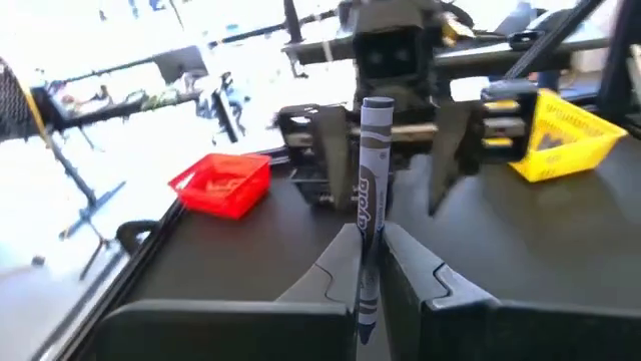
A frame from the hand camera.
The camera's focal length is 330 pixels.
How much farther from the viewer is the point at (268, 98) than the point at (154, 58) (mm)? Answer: About 516 millimetres further away.
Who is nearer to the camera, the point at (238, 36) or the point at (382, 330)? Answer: The point at (382, 330) is closer.
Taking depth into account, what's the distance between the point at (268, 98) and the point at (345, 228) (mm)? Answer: It's about 2566 millimetres.
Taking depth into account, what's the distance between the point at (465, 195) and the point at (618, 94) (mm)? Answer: Approximately 303 millimetres.
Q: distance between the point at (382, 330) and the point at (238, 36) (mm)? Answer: Roughly 3143 millimetres.
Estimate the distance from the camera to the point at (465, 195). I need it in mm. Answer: Around 436 millimetres.
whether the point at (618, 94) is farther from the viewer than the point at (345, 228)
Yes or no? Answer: yes
